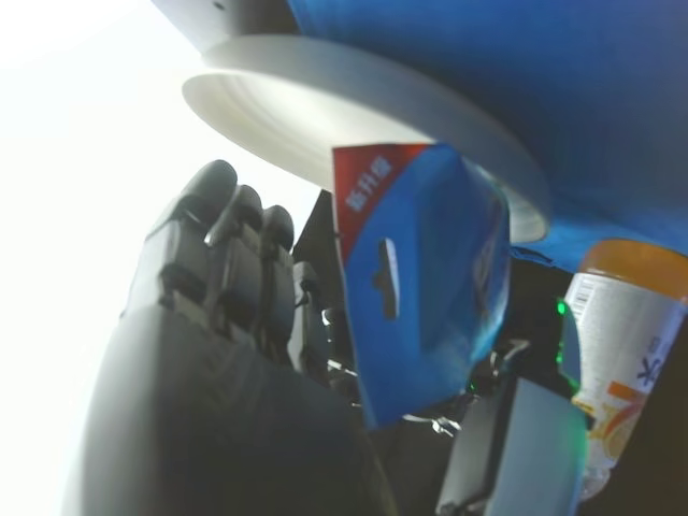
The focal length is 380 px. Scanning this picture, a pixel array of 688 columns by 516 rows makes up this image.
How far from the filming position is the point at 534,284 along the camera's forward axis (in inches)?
14.97

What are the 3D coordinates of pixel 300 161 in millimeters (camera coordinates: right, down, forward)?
(-30, -76, 217)

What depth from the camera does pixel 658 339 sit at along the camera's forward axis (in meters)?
0.171

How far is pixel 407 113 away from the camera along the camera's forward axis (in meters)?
0.090

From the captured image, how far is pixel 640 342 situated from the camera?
0.172 meters

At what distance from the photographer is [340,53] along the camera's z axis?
8.9 cm

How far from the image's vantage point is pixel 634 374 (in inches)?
6.82

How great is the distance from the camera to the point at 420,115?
9.0 centimetres

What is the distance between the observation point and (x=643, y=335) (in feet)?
0.562

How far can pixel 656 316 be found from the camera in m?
0.170

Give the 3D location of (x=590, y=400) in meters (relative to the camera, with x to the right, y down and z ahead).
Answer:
(0.118, 0.053, 0.179)

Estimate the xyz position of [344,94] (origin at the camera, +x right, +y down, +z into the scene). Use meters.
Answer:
(-0.002, -0.048, 0.088)
